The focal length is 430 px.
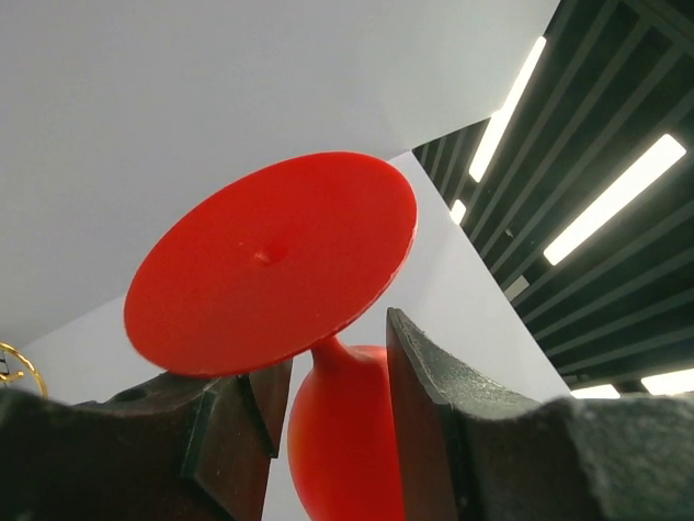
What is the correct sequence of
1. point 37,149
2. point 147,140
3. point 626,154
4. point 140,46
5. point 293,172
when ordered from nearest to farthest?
point 293,172 → point 140,46 → point 37,149 → point 147,140 → point 626,154

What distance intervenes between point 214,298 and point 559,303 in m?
3.143

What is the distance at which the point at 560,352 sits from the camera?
3157mm

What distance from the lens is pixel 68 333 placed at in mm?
870

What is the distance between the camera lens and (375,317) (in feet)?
2.907

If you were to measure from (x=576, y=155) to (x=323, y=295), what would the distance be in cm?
241.8

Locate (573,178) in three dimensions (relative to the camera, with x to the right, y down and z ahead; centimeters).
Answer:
(117.9, -42.7, 220.6)

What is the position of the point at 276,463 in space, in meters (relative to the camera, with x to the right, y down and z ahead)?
(-0.125, 0.362, 0.758)

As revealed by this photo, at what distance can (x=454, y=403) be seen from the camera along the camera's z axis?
0.067 meters

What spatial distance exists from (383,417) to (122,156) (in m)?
0.609

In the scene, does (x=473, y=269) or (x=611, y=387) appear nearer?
(x=473, y=269)

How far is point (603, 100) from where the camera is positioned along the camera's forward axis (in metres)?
1.842

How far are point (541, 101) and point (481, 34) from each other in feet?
5.325

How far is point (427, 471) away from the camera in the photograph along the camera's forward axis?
61 mm

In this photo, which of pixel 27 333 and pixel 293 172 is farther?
pixel 27 333

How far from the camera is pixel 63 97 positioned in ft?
1.626

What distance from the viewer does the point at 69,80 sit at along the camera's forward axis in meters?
0.484

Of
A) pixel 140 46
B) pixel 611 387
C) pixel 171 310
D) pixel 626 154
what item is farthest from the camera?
pixel 611 387

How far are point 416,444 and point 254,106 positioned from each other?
25.58 inches

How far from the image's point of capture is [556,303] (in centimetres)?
287.6

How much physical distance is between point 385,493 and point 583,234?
2534 millimetres

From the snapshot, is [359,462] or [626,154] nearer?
[359,462]

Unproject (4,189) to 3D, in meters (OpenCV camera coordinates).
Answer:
(-0.446, -0.093, 0.558)
